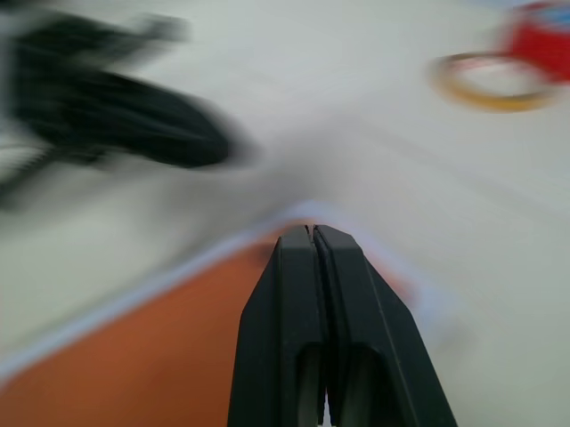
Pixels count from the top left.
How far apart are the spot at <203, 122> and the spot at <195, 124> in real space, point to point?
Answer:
4 millimeters
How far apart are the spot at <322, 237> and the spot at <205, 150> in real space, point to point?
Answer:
83 millimeters
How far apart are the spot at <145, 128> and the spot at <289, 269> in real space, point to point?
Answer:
102 millimeters
